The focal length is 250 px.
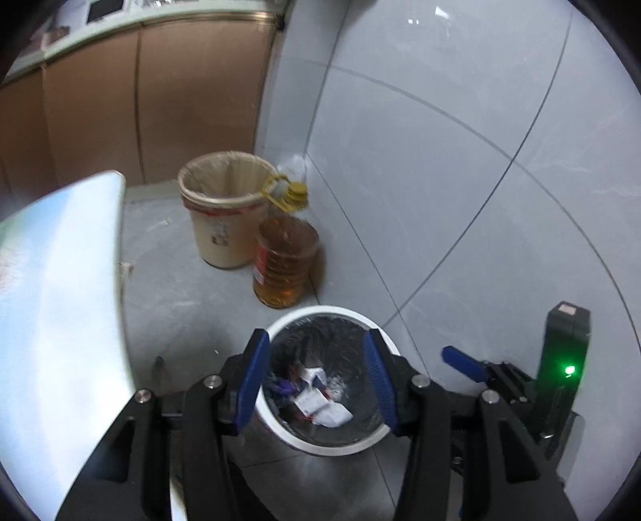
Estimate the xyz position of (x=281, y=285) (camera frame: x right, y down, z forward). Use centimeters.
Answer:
(-9.2, 4.0, 62.3)

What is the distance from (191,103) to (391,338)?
2.984 feet

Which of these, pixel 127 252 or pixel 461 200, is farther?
pixel 127 252

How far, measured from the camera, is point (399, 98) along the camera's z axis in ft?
1.070

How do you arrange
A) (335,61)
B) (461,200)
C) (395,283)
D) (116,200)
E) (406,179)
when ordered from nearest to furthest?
(116,200) → (461,200) → (406,179) → (395,283) → (335,61)

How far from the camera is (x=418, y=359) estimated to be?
0.360m

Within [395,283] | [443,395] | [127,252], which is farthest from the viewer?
[127,252]

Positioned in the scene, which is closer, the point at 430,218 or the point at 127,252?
the point at 430,218

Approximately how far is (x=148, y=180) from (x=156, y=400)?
1.021m

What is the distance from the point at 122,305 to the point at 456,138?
0.399 m

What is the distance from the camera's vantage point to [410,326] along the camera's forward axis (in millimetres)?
377

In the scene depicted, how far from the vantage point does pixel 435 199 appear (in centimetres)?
30.6

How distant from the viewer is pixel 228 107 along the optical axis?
0.679 metres

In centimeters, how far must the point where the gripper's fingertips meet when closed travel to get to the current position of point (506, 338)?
24.0

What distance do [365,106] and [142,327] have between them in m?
0.770

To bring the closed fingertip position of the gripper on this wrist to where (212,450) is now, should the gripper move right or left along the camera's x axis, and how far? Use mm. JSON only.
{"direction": "left", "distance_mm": 26}

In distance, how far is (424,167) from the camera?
31.3cm

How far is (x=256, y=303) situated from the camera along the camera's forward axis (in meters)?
0.688

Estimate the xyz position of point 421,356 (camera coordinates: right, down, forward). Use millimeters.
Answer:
(169, 140, 355)

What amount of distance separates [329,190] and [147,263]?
617 mm

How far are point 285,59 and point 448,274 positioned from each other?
65.3 centimetres

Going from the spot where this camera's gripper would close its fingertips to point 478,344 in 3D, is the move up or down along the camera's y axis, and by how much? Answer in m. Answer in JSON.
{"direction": "down", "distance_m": 0.061}

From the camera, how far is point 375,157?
419mm

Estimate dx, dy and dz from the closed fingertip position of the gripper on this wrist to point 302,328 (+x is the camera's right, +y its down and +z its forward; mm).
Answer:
(-25, 65, 282)

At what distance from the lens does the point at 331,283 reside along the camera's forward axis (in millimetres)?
655

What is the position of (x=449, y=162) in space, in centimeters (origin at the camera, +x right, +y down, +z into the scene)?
(17.5, -14.2, 27.0)

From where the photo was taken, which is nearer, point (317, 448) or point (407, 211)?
point (317, 448)
